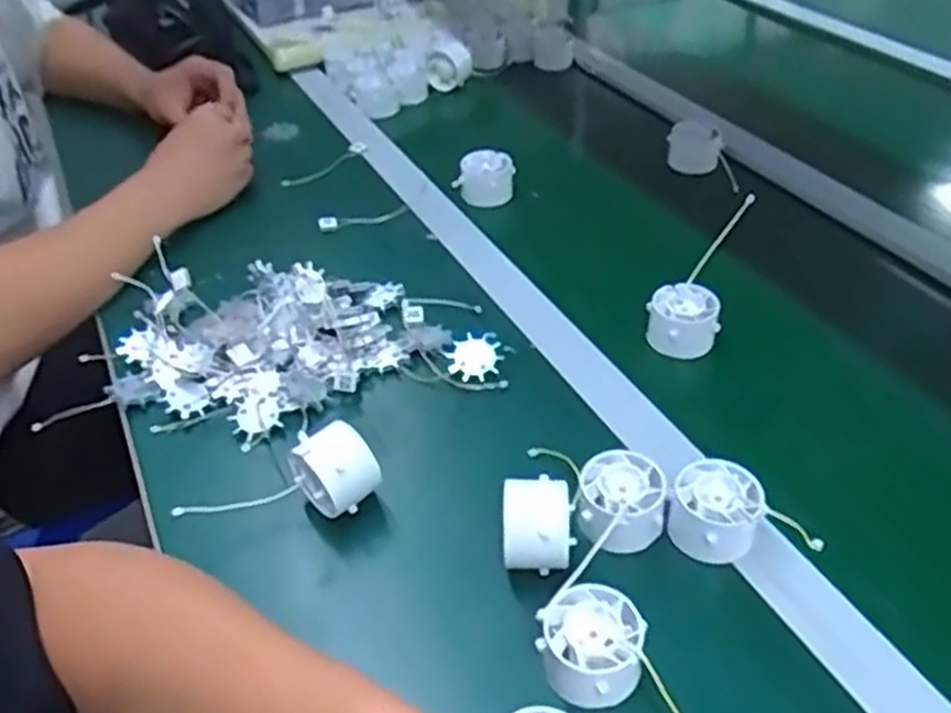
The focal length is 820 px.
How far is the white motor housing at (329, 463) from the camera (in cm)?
51.2
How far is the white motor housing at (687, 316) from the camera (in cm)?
63.5
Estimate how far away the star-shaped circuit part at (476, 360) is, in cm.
61.5
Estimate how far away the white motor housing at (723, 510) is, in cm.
48.4
